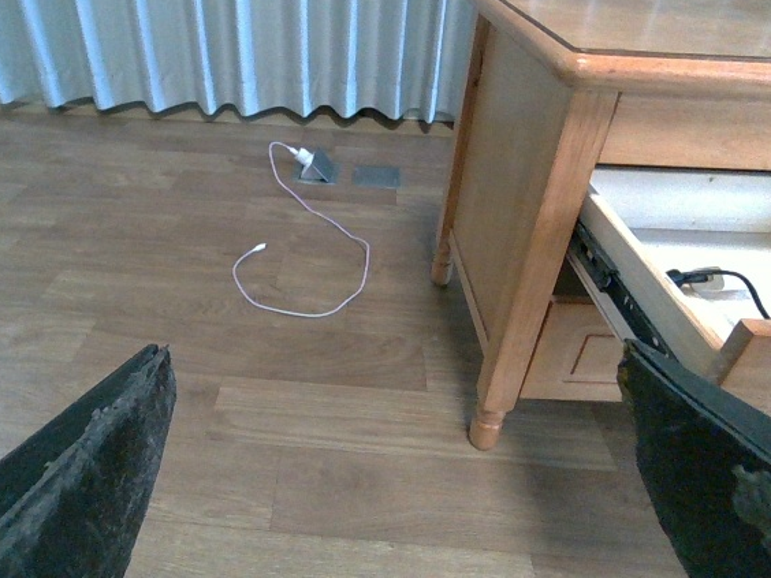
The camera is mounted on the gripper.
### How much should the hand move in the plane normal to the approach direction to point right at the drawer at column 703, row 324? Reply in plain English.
It's 23 cm to the right and 14 cm down.

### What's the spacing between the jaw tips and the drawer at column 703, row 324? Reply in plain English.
That's about 33 cm.

